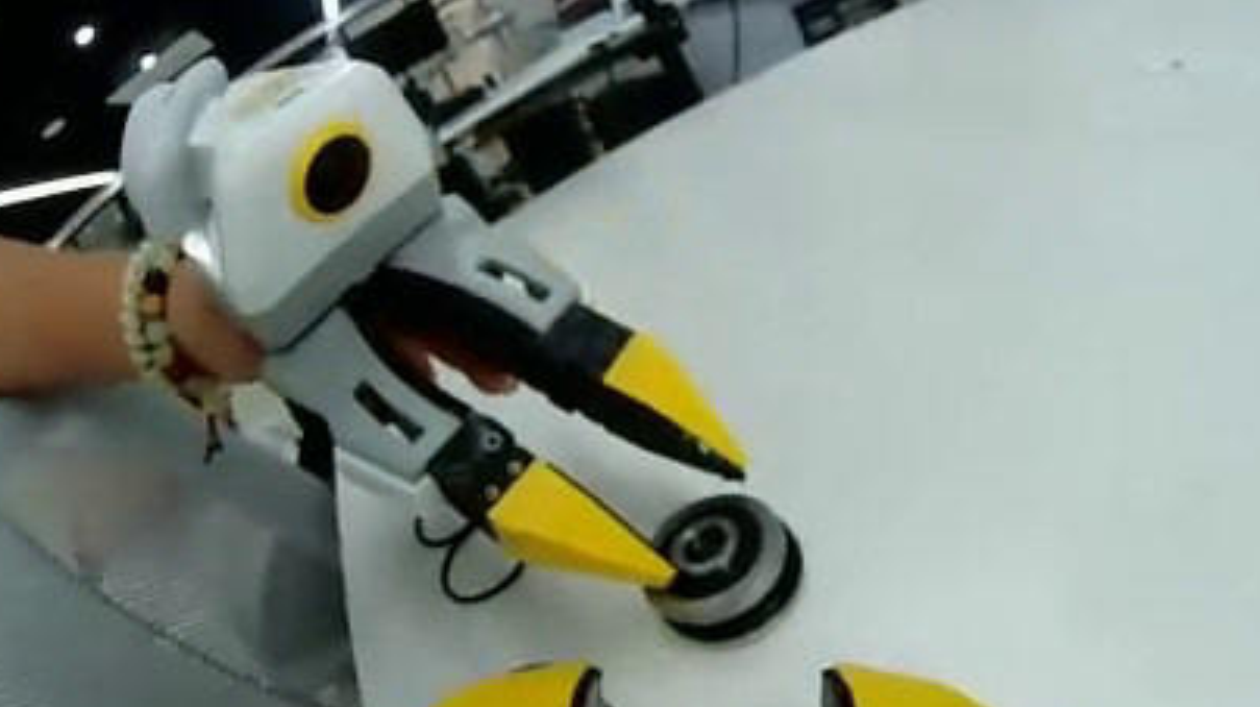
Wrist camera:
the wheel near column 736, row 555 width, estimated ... 1.6 inches
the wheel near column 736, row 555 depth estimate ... 6.4 inches
